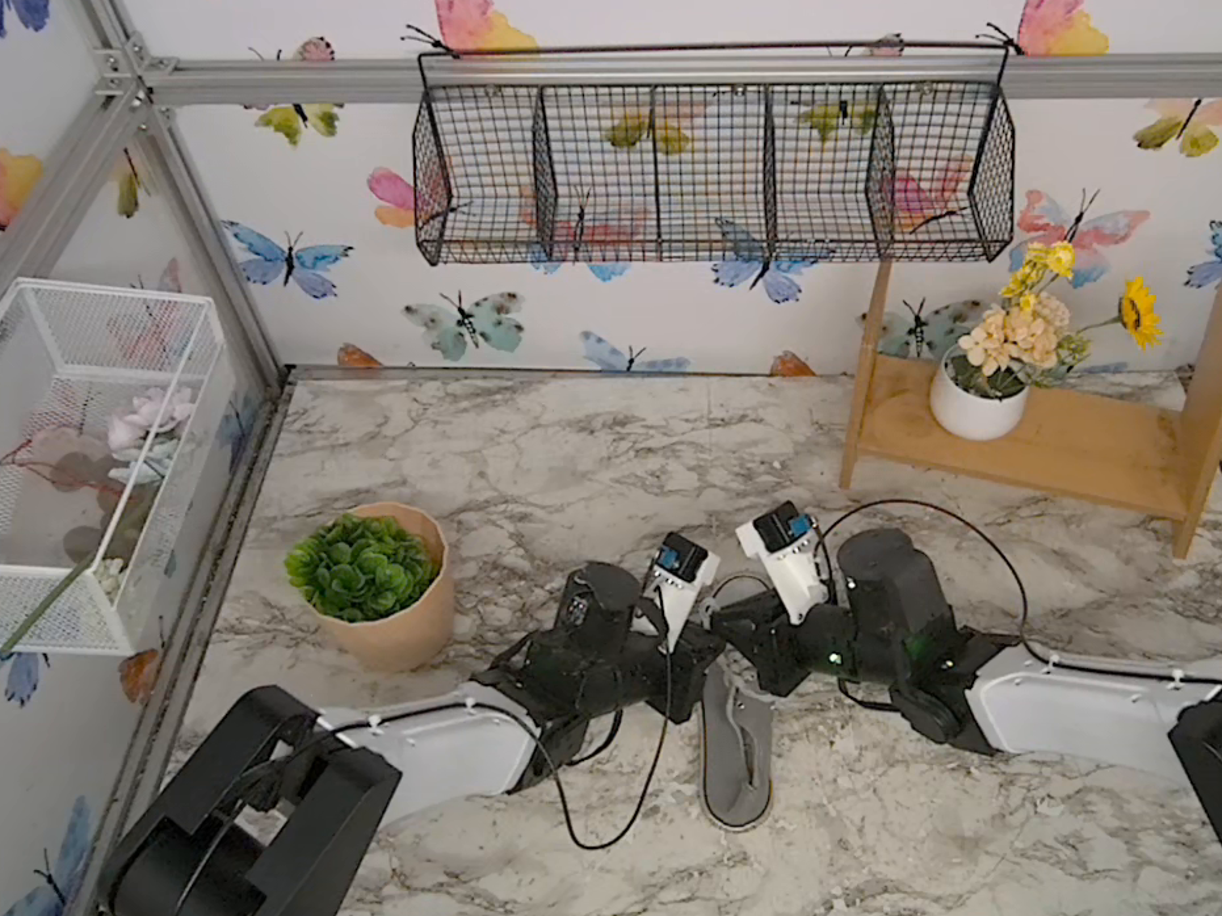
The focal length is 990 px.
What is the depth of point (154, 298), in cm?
76.8
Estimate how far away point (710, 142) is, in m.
0.992
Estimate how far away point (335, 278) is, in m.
1.164
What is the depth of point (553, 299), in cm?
118.1
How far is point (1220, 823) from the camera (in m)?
0.498
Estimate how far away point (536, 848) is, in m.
0.869
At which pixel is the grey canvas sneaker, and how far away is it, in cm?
(737, 727), 89.2 cm
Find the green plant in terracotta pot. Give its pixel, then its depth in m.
(379, 574), 0.905 m
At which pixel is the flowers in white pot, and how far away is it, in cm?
(1029, 339), 92.4 cm
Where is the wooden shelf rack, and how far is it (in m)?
(1158, 448), 1.065 m
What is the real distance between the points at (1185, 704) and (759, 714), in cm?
43.6
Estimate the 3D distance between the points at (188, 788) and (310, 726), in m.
0.061
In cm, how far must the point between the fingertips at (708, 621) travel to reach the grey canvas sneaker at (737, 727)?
10.2
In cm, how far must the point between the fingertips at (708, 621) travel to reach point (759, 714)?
10.2
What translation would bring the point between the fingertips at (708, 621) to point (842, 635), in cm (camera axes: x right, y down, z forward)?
10.3, -0.5, -10.3
